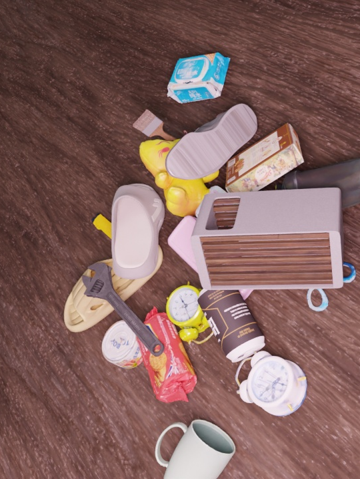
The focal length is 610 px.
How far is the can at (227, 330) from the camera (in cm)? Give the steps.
Opposite edges: (208, 290), (245, 359)
True size across the line of sight ~ 13.2 cm
Apparent size = sqrt((245 - 208)**2 + (359 - 290)**2) = 78 px
Distance from the camera = focal length * true size / apparent size = 610 * 13.2 / 78 = 103.2 cm
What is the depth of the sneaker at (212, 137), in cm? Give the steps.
Opposite edges: (168, 172), (257, 119)
True size across the line of sight ~ 20.7 cm
Apparent size = sqrt((257 - 168)**2 + (172 - 119)**2) = 104 px
Distance from the camera = focal length * true size / apparent size = 610 * 20.7 / 104 = 121.4 cm
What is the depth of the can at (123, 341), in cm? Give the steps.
Opposite edges: (122, 320), (122, 368)
True size across the line of sight ~ 9.1 cm
Apparent size = 368 - 320 = 48 px
Distance from the camera = focal length * true size / apparent size = 610 * 9.1 / 48 = 115.6 cm
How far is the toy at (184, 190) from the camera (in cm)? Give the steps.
Opposite edges: (139, 147), (203, 198)
True size across the line of sight ~ 16.7 cm
Apparent size = sqrt((203 - 139)**2 + (198 - 147)**2) = 82 px
Distance from the camera = focal length * true size / apparent size = 610 * 16.7 / 82 = 124.2 cm
